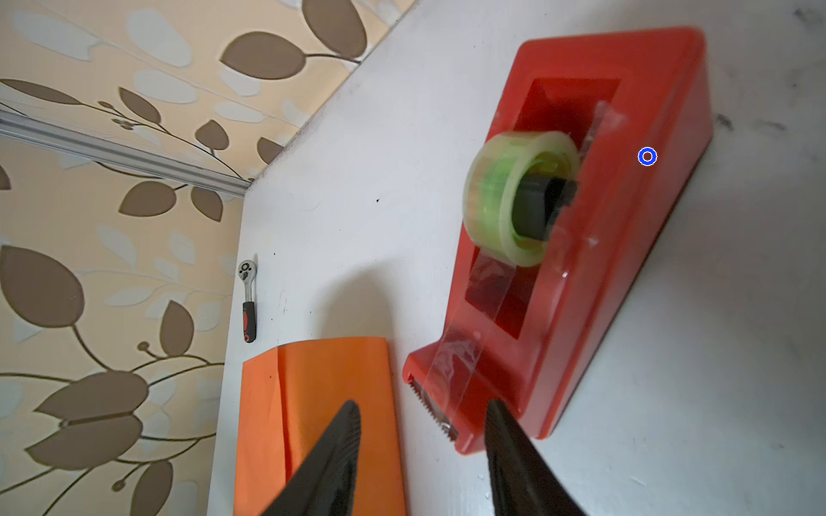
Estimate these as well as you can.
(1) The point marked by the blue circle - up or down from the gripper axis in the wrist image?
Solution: up
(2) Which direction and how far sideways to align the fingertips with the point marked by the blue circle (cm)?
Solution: 7 cm to the right
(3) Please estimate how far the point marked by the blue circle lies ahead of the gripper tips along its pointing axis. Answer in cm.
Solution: 3 cm
